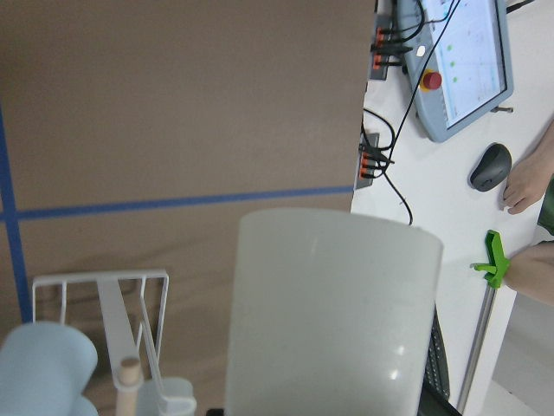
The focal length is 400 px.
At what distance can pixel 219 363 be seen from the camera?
53.9cm

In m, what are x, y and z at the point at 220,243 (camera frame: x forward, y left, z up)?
(0.481, 0.069, -0.044)

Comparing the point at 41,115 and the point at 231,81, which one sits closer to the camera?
the point at 41,115

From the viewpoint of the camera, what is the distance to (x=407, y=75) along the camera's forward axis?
646mm

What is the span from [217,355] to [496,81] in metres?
0.675

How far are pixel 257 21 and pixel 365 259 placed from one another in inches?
14.71

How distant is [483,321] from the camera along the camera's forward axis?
40.46 inches

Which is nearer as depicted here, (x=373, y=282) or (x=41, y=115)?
(x=373, y=282)

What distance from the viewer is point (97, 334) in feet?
1.456

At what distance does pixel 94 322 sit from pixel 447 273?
2.427ft

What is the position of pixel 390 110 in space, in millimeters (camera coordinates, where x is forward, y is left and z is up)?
(656, -185, 157)

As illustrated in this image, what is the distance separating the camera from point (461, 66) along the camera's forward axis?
0.681 metres

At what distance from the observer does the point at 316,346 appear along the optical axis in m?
0.116

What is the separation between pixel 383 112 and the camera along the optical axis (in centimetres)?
64.8

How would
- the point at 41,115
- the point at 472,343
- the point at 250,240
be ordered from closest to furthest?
the point at 250,240
the point at 41,115
the point at 472,343

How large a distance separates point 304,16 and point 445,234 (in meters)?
0.584

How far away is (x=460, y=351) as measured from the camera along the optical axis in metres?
1.030

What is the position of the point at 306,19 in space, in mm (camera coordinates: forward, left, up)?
(445, -32, 208)

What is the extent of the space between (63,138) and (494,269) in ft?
3.108

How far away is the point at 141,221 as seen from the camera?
428 millimetres

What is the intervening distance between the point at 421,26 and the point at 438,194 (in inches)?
13.35

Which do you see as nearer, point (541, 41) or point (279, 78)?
point (279, 78)

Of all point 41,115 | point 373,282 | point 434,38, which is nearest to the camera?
point 373,282
